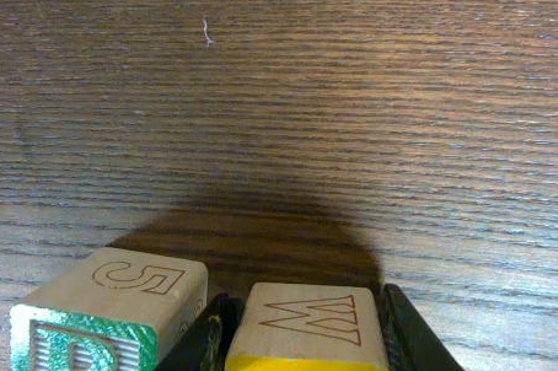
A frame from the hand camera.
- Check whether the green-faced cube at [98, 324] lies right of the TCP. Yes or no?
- No.
